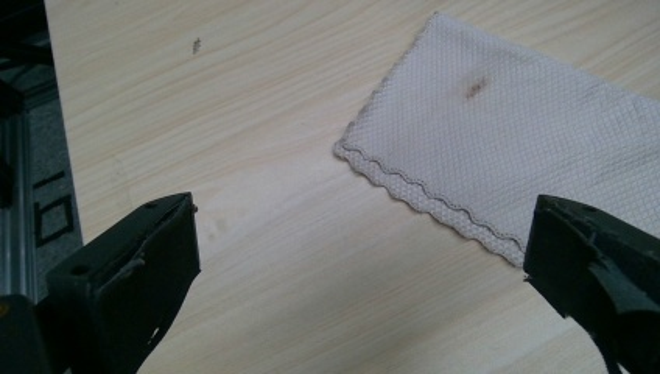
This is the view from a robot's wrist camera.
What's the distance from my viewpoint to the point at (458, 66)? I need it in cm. About 22.2 centimeters.
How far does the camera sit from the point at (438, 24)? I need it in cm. About 23.7 centimeters.
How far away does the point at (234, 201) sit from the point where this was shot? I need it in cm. About 20.5 centimeters.
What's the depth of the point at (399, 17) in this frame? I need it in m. About 0.244 meters.
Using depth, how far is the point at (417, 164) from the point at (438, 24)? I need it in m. About 0.111 meters.
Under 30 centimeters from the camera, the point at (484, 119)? Yes.
